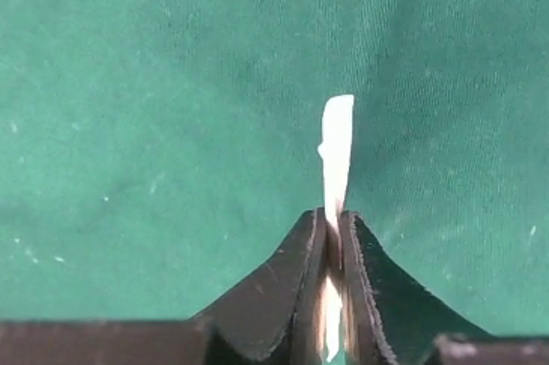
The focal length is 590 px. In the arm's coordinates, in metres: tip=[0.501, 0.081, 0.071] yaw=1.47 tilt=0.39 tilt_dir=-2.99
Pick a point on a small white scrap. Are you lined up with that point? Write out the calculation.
Small white scrap: pixel (336, 120)
Spot straight below the gripper: (349, 126)
Offset right in the image ≈ -0.004 m
Offset up in the image ≈ 0.004 m
Image right, in the arm's axes = (cos(yaw), sin(yaw)) = (cos(1.47), sin(1.47)) = (0.101, 0.995)
Image up, in the arm's axes = (-sin(yaw), cos(yaw)) = (-0.995, 0.101)
Move = offset right · image right + offset up · image up = -0.004 · (0.101, 0.995) + 0.004 · (-0.995, 0.101) = (-0.004, -0.004) m
Goal = tip + move = (0.501, 0.081) + (-0.004, -0.004) = (0.497, 0.077) m
Length of the move = √((-0.004)² + (-0.004)²) = 0.006 m
Lined up (within 0.02 m)? 0.006 < 0.02, so yes
